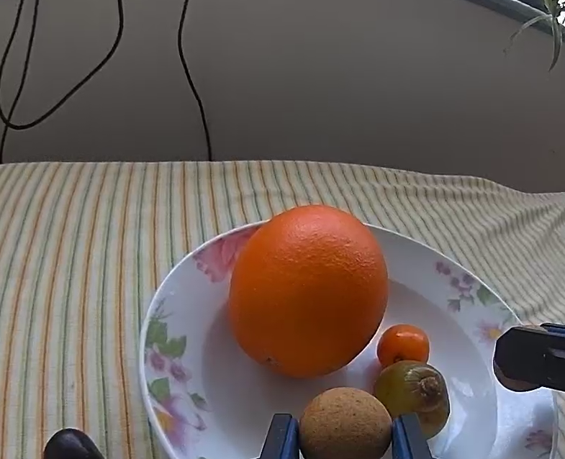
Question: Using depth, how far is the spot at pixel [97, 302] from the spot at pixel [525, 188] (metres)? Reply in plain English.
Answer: The distance is about 0.634 meters.

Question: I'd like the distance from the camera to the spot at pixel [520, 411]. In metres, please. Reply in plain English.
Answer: Depth: 0.159 meters.

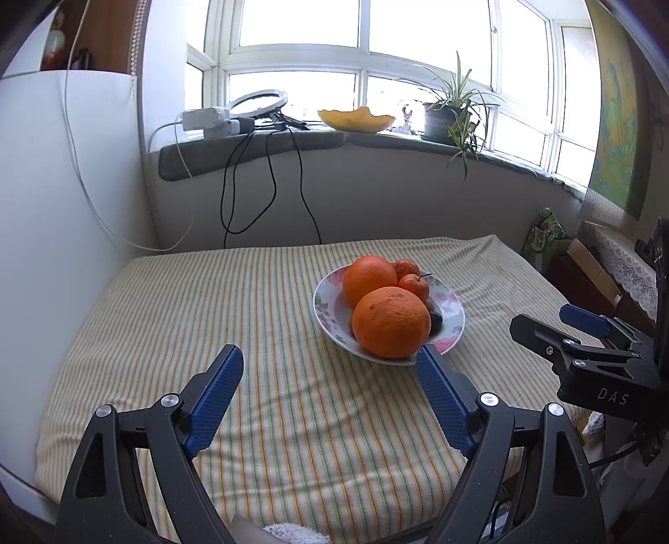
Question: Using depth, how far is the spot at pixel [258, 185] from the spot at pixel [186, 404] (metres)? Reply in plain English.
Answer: The distance is about 0.509 meters.

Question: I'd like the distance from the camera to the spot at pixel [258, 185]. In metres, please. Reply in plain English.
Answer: Depth: 0.504 meters.

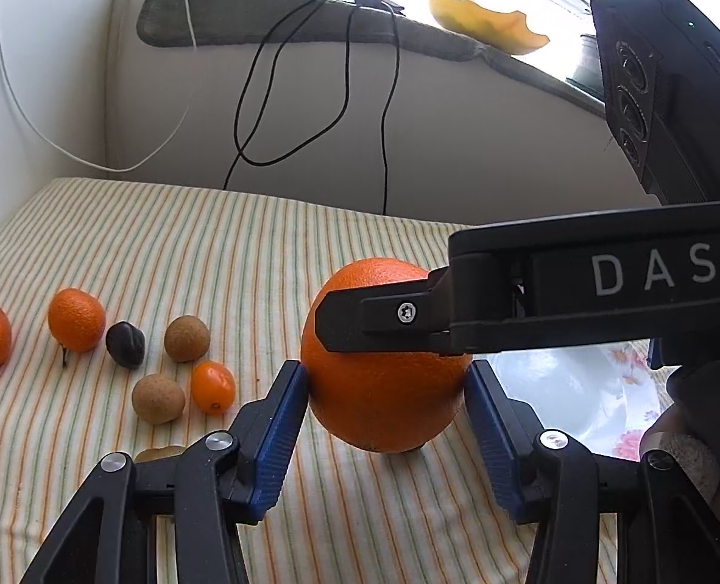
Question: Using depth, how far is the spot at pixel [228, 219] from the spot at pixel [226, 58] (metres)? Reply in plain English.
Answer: The distance is about 0.218 meters.

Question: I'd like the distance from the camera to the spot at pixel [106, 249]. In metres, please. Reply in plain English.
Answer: Depth: 0.234 meters.

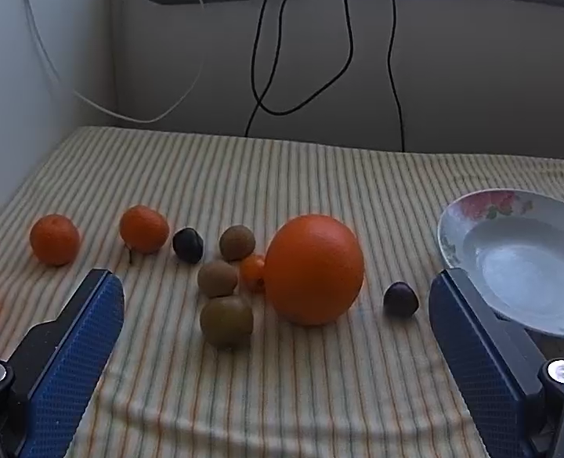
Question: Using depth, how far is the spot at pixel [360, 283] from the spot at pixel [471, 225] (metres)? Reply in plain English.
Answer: The distance is about 0.135 meters.

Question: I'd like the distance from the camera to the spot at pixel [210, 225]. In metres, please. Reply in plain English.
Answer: Depth: 0.392 meters.

